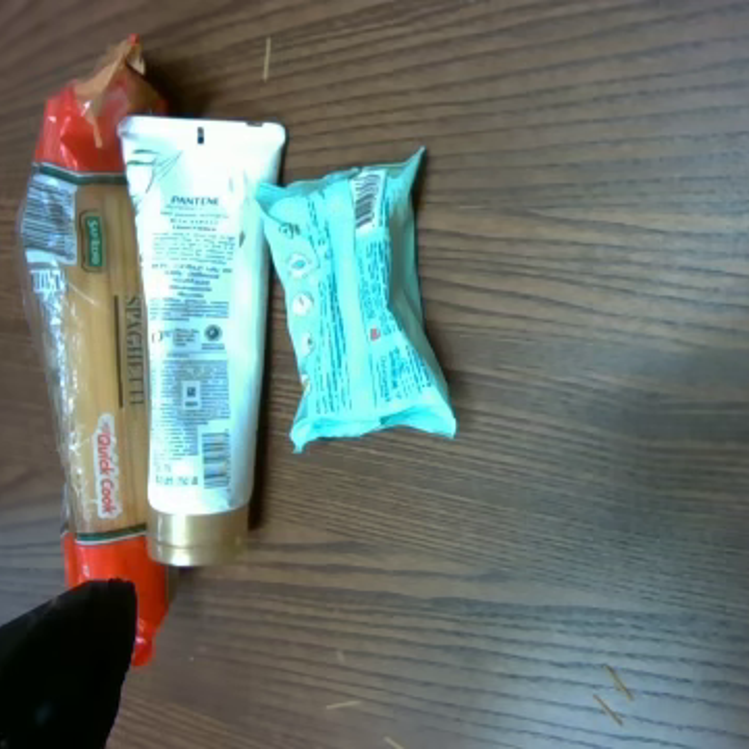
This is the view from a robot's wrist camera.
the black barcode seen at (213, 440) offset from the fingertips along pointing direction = 20.4 centimetres.
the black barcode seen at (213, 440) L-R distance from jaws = Left: 11.5 centimetres.
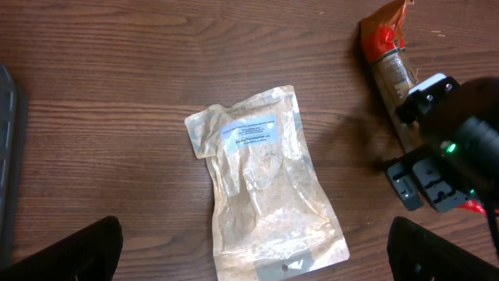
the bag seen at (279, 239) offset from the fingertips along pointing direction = 14.6 centimetres.
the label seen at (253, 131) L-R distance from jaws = Right: 0.4 centimetres.
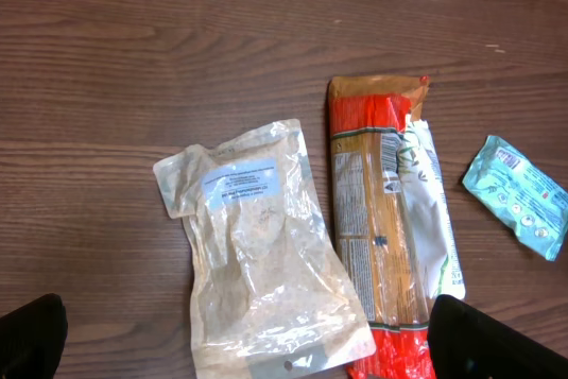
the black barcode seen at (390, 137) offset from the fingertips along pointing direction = 23.2 centimetres.
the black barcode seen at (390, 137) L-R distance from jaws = Right: 13.5 centimetres.
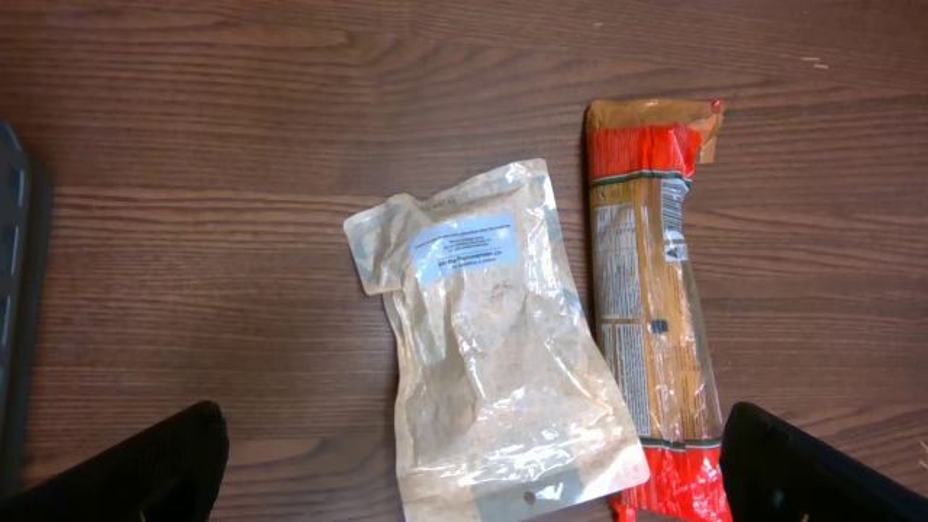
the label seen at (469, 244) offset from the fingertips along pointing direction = 21.0 centimetres.
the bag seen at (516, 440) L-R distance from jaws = Right: 3.2 centimetres.
